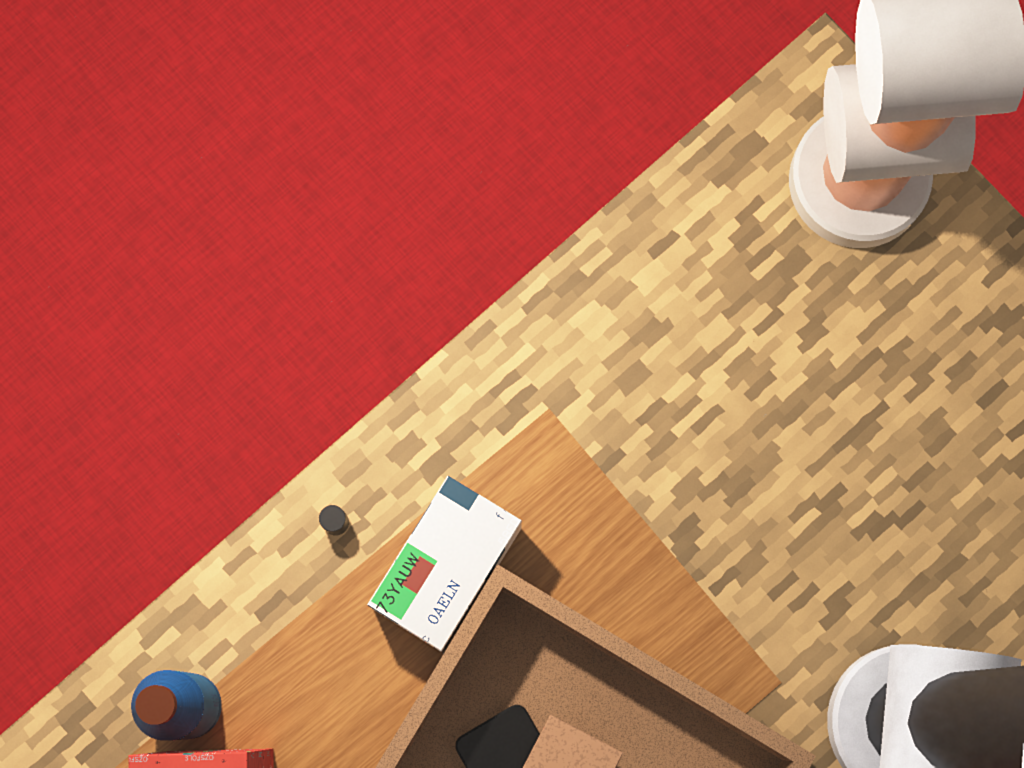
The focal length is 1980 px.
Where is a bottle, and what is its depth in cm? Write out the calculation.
Position in the image: (175, 705)
Edge pixels: (176, 671), (176, 739)
Size in the image = 739 - 671 = 68 px
Physical size: about 5.3 cm
Depth = focal length * physical size / size in the image = 1980 * 5.3 / 68 = 154.3 cm
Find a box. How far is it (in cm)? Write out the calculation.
Position in the image: (445, 564)
Edge pixels: (405, 629), (486, 499)
Size in the image = sqrt((486 - 405)^2 + (629 - 499)^2) = 153 px
Physical size: about 12.5 cm
Depth = focal length * physical size / size in the image = 1980 * 12.5 / 153 = 161.8 cm
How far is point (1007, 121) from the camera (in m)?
2.576
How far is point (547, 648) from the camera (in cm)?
168.2
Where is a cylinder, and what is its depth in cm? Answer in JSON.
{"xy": [333, 520], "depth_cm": 166.6}
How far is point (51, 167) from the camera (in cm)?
256.6
